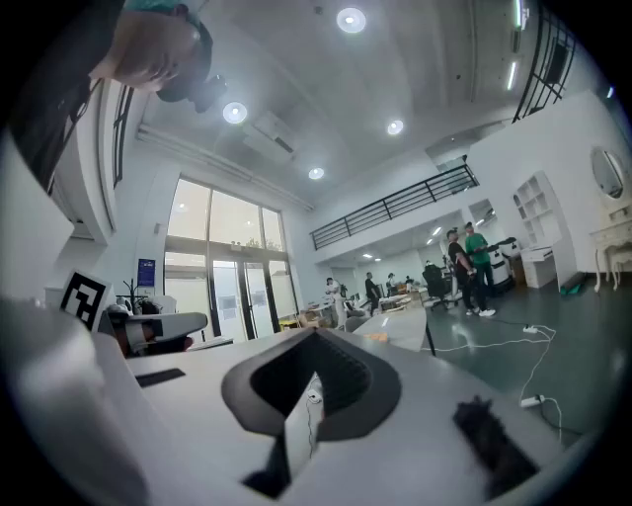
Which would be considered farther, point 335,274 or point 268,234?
point 335,274

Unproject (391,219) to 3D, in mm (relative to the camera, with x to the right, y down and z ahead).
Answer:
(2342, -1106, 4426)

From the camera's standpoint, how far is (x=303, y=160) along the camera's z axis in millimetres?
4614

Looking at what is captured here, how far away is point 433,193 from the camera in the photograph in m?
3.842

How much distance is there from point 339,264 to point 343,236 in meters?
2.083

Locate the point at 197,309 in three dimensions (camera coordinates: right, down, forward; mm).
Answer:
(-2440, 1124, 2393)

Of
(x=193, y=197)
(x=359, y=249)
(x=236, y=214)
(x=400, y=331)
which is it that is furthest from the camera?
(x=359, y=249)

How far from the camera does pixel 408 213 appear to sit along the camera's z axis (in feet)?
13.663

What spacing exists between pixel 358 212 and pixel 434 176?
113.57 inches

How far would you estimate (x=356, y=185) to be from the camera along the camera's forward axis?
5330 millimetres

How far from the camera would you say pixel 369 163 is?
203.29 inches

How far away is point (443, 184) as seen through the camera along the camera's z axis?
363.8 cm

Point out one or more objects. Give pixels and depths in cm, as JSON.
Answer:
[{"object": "table", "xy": [395, 327], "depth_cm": 115.1}]

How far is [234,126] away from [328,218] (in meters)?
4.378

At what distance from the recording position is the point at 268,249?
4361mm

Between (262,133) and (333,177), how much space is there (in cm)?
323.2

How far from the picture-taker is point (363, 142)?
4.299 meters

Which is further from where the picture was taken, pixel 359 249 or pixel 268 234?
pixel 359 249
